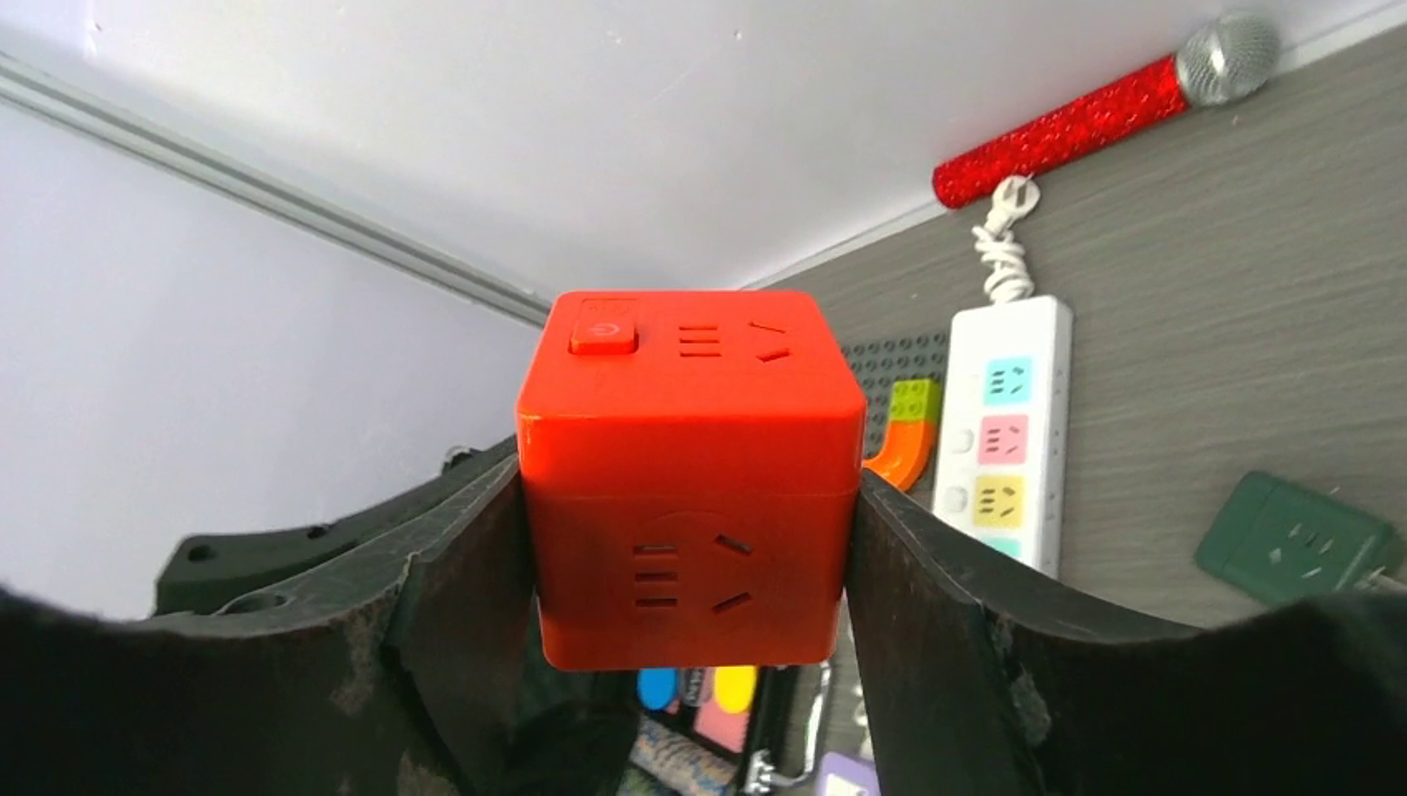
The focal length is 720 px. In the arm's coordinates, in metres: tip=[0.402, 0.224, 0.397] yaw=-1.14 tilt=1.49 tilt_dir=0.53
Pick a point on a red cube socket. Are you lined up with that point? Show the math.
Red cube socket: pixel (691, 402)
Where the gripper would land if it went straight down: (1257, 697)
Error right in the image ≈ 0.026 m (measured parallel to the ground, though from here the point appears left of the landing spot)
Error up in the image ≈ -0.003 m
Image right, in the arm's axes = (cos(yaw), sin(yaw)) = (cos(-1.14), sin(-1.14)) = (0.418, -0.909)
Image up, in the arm's axes = (-sin(yaw), cos(yaw)) = (0.909, 0.418)
Move = error right · image right + error up · image up = 0.026 · (0.418, -0.909) + (-0.003) · (0.909, 0.418) = (0.008, -0.025) m
Goal = tip + move = (0.402, 0.224) + (0.008, -0.025) = (0.410, 0.199) m
Distance to move = √(0.008² + (-0.025)²) = 0.026 m
Lined up (within 0.02 m)? 0.026 ≥ 0.02, so no
